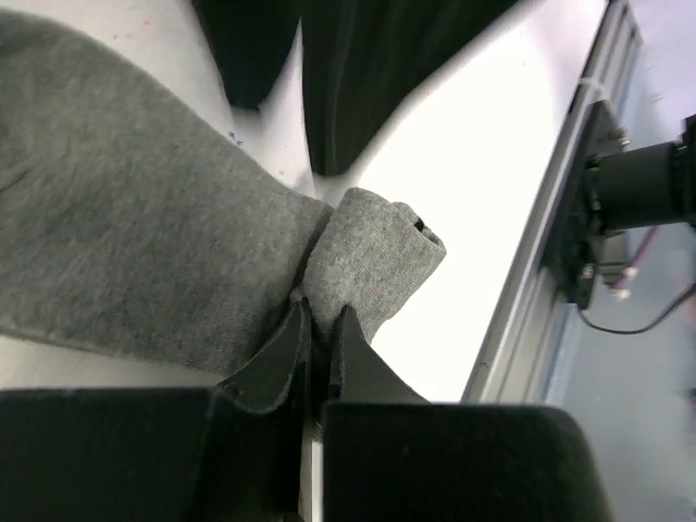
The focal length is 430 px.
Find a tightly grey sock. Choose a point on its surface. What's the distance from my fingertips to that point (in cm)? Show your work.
Where the fingertips would meet: at (329, 314), depth ≈ 14.9 cm
Tightly grey sock: at (153, 245), depth ≈ 13.7 cm
Forward = object depth - fingertip depth = 13.7 - 14.9 = -1.2 cm
Right of the fingertips ≈ -5.6 cm
Down from the fingertips ≈ -2.4 cm
Straight-line distance = sqrt(forward^2 + right^2 + down^2) = sqrt((-1.2)^2 + (-5.6)^2 + (-2.4)^2) = 6.2 cm
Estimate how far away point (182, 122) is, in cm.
14.6
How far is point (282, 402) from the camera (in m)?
0.068
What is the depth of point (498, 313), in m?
0.270
